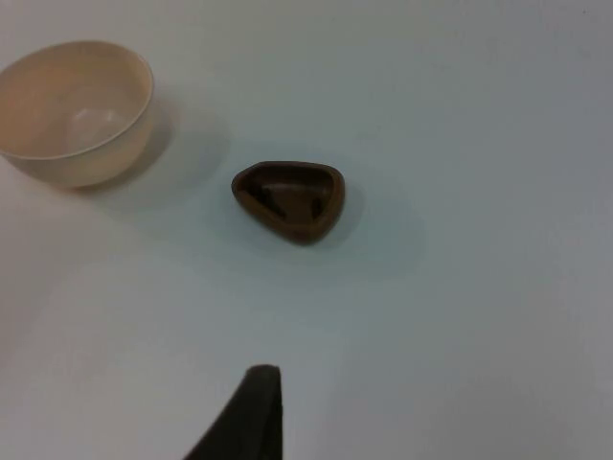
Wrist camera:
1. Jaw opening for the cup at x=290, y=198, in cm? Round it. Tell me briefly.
The cup at x=290, y=198 is roughly 9 centimeters across.
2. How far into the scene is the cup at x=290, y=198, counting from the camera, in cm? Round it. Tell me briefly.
In this image, the depth of the cup at x=290, y=198 is roughly 49 centimeters.
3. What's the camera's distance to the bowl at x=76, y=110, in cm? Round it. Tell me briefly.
The estimated depth of the bowl at x=76, y=110 from the camera is 55 centimeters.
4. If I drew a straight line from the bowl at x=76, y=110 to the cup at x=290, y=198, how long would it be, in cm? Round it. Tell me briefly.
Measured in 3D, the distance from the bowl at x=76, y=110 to the cup at x=290, y=198 is 23 centimeters.
